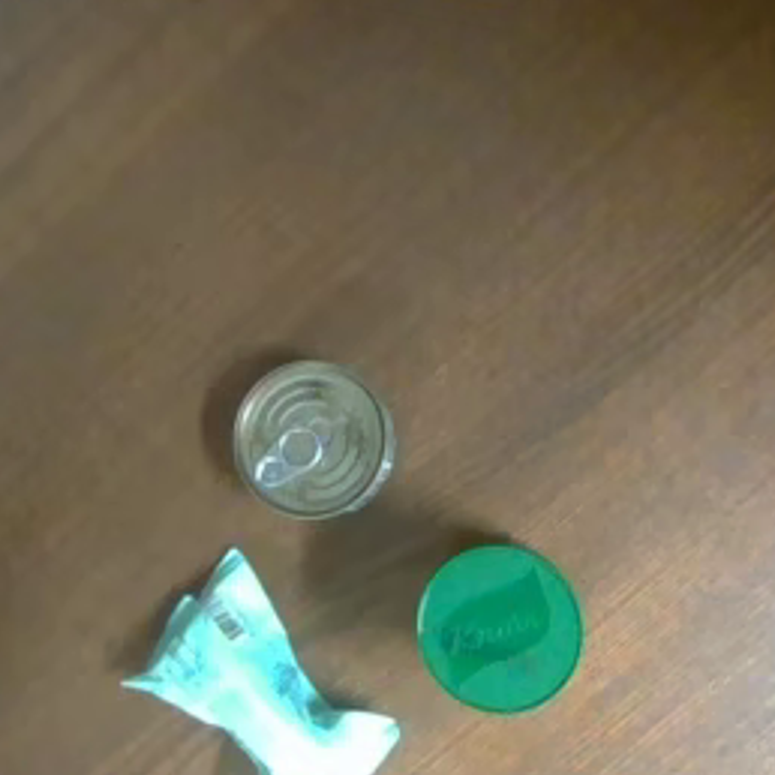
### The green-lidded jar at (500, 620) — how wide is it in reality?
Around 6.4 cm.

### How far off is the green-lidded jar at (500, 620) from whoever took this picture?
Around 38.8 cm.

